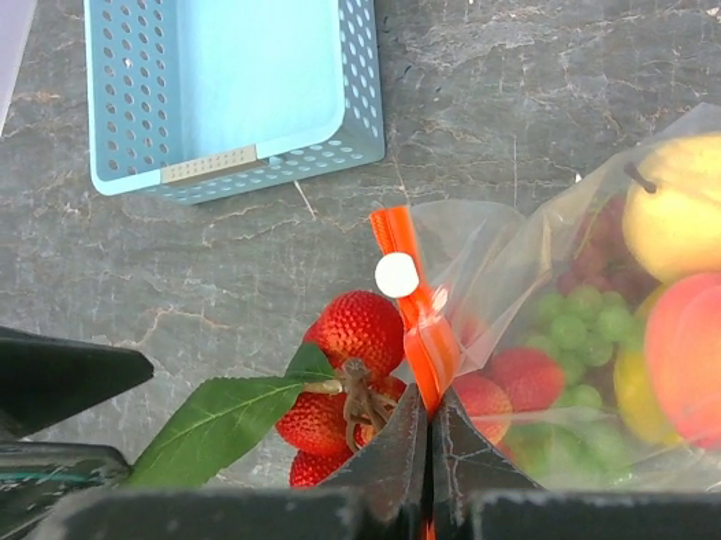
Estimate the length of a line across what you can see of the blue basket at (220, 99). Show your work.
Real span ≈ 21.4 cm
Edges: (89, 101), (379, 101)
Span in pixels = 379 − 89 = 290 px
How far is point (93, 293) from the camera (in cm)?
49.5
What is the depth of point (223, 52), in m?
0.45
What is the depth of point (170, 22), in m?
0.46
